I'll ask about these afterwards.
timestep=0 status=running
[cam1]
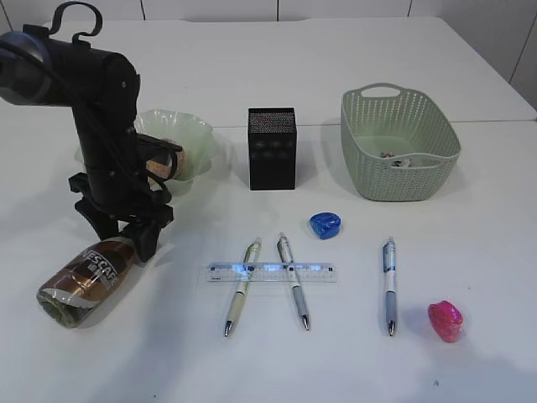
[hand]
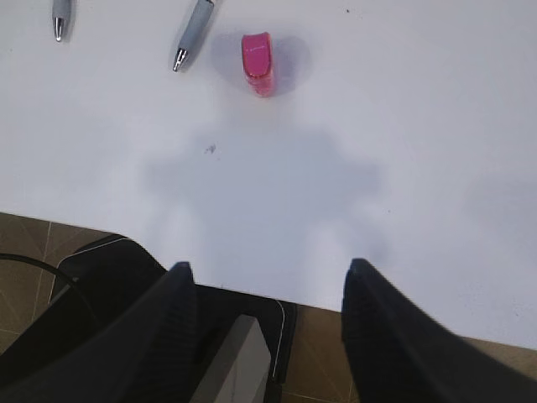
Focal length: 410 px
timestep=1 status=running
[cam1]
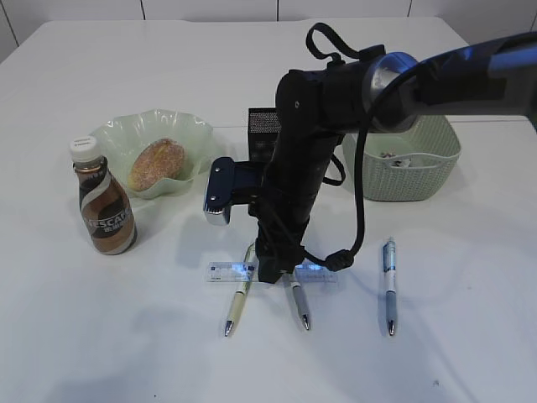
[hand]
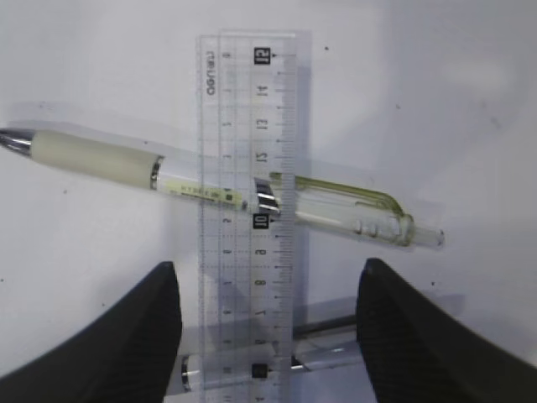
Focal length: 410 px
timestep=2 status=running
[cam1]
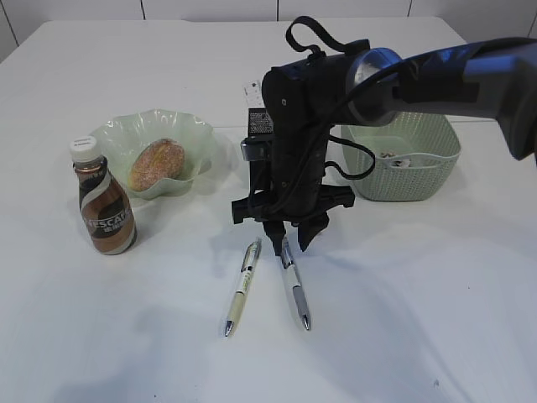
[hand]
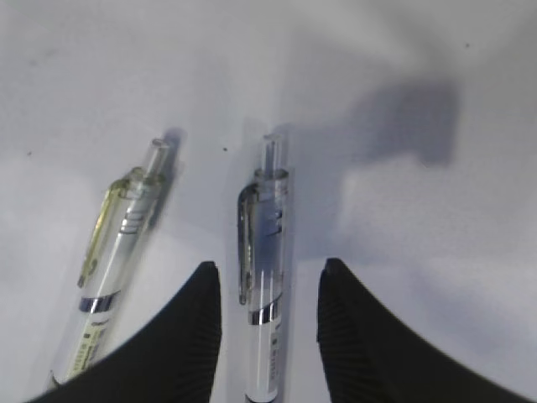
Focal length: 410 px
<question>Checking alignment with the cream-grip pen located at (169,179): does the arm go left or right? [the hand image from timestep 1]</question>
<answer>left</answer>
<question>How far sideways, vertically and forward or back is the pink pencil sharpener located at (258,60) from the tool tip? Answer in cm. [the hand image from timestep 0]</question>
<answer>left: 0.2 cm, up: 3.7 cm, forward: 17.2 cm</answer>
